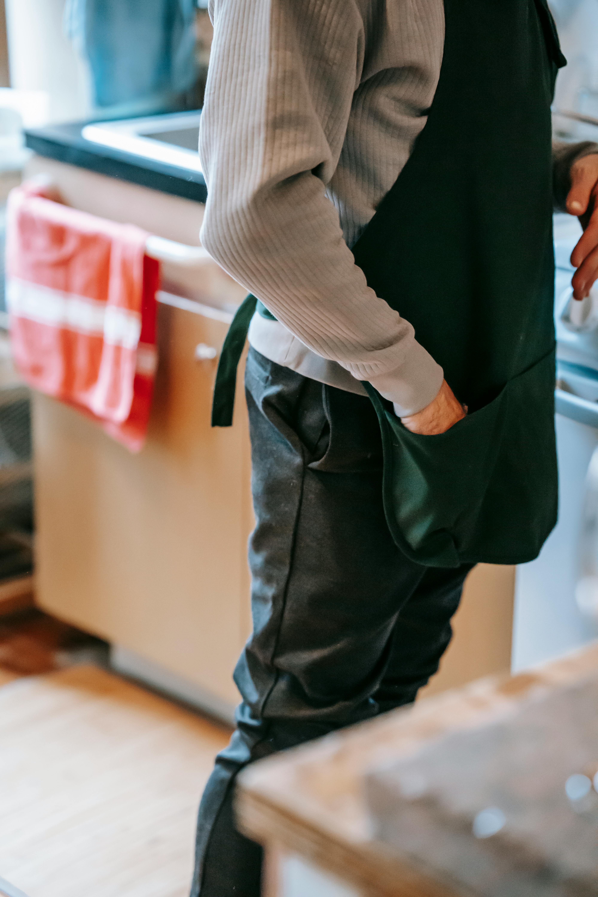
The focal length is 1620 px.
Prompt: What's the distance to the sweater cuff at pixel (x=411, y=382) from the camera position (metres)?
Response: 1.97 m

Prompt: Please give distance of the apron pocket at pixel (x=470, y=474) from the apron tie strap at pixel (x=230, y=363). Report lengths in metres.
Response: 0.41 m

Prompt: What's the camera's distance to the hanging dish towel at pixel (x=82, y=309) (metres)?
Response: 2.99 m

